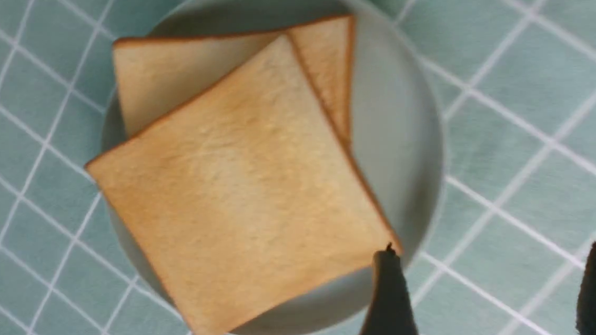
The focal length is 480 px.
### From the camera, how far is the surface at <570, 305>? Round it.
Approx. 26 cm

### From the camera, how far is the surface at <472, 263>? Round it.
Approx. 27 cm

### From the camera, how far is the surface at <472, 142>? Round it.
Approx. 26 cm

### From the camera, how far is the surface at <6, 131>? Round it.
Approx. 33 cm

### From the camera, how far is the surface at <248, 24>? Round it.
Approx. 25 cm

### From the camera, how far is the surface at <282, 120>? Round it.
Approx. 21 cm

